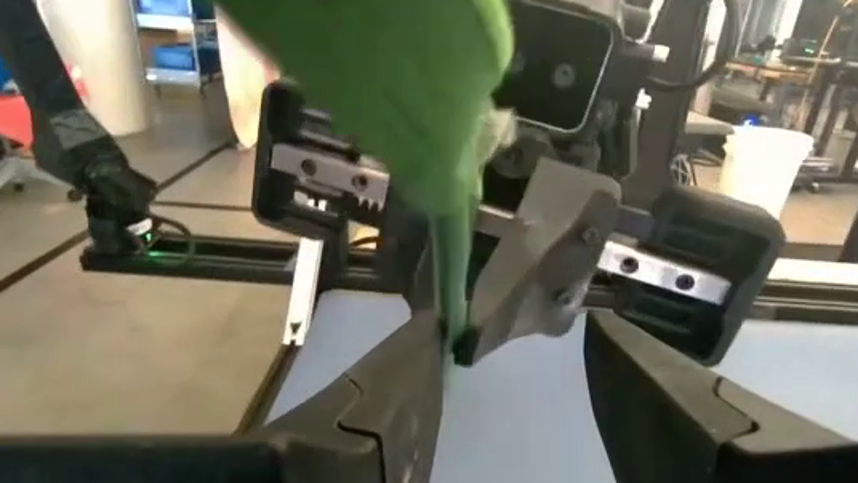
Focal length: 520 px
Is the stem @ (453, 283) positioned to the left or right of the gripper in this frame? Left
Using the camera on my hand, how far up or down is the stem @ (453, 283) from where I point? Up 1.0 cm
